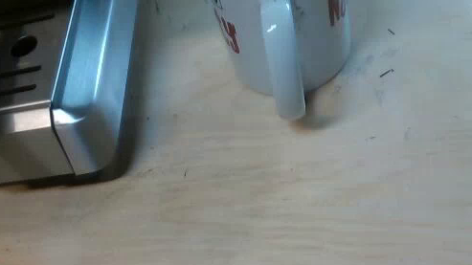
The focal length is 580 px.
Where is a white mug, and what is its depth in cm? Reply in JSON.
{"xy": [284, 25], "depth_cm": 30.2}
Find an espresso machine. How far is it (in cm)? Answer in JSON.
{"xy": [31, 53], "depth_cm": 36.9}
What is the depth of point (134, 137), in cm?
39.0
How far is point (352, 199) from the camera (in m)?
0.326
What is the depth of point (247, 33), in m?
0.339
